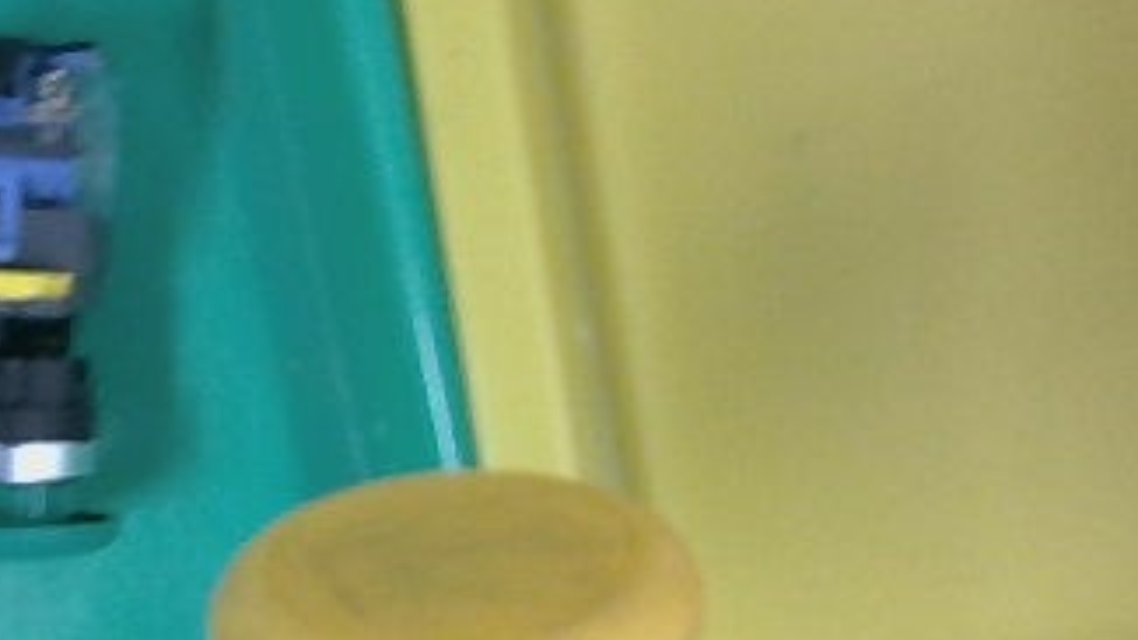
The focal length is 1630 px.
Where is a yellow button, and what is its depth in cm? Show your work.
Position in the image: (453, 613)
Edges: (211, 613), (698, 613)
Size in pixels = 698 - 211 = 487 px
Real size ~ 3.9 cm
Distance from the camera = focal length * real size / size in pixels = 1630 * 3.9 / 487 = 13.1 cm
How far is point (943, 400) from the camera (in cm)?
28.0
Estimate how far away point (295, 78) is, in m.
0.263
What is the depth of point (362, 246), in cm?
25.8
